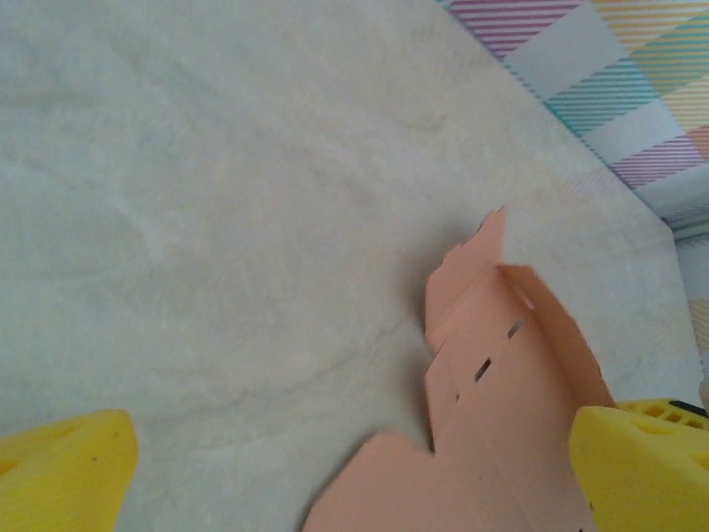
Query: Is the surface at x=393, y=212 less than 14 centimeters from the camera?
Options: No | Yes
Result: No
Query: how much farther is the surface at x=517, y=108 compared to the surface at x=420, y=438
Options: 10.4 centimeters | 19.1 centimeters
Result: 19.1 centimeters
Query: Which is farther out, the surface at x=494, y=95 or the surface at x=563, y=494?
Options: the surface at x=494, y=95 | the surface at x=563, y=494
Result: the surface at x=494, y=95
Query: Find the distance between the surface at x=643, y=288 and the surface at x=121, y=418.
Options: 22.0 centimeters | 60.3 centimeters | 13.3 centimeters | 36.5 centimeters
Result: 60.3 centimeters
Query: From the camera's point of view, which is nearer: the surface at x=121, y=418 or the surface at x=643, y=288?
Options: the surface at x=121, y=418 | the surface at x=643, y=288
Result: the surface at x=121, y=418
